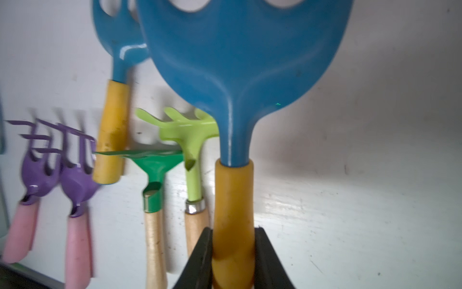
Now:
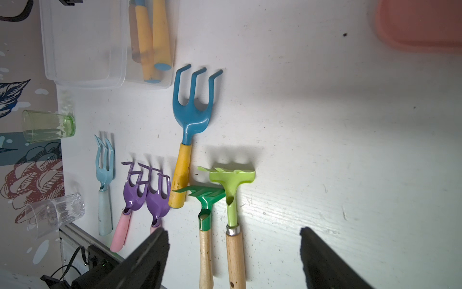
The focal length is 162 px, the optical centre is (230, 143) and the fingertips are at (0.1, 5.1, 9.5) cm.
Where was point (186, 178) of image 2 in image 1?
[122, 138]
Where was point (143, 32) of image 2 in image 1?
out of view
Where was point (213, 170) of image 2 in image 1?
[165, 119]
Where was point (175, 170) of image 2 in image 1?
[102, 124]
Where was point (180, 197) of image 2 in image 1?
[111, 166]
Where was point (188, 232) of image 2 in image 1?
[129, 218]
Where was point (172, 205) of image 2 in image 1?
[100, 179]
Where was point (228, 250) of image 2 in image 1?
[188, 234]
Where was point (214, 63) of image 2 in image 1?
out of view
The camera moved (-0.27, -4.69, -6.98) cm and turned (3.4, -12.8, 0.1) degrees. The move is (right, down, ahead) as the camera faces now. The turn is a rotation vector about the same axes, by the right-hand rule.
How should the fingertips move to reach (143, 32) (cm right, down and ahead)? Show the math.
Match in image 1: out of view, so can't triangulate
Depth: about 20.7 cm
Right of the camera: about -11.2 cm
Down from the camera: about -13.3 cm
Offset = (right, down, depth) - fingertips = (-11.2, -13.3, 20.7) - (0.1, 5.1, 9.5) = (-11.3, -18.4, 11.2) cm
Between the fingers? no
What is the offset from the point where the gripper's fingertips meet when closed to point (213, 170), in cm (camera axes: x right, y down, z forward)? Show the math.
Match in image 1: (165, 119)
Lens distortion: small, but non-square pixels can throw off triangulation
Depth: about 24.4 cm
Right of the camera: about -2.5 cm
Down from the camera: about 3.8 cm
Offset = (right, down, depth) - fingertips = (-2.5, 3.8, 24.4) - (0.1, 5.1, 9.5) = (-2.6, -1.3, 14.9) cm
Between the fingers? no
